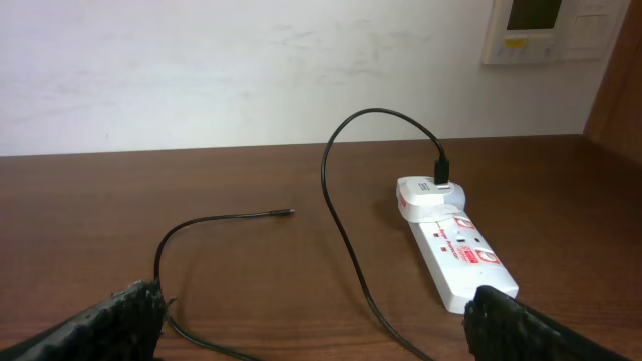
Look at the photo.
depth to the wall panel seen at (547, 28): 54 centimeters
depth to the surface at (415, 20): 53 centimeters
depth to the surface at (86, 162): 58 centimeters
